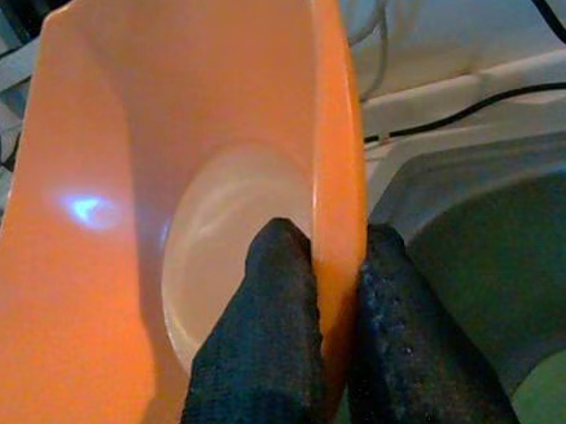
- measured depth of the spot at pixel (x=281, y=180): 173 millimeters
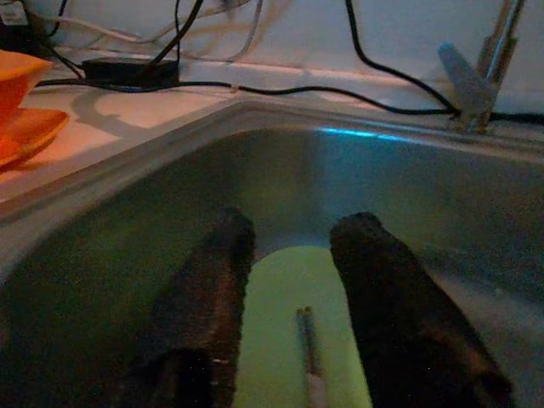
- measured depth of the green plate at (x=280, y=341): 299 millimeters
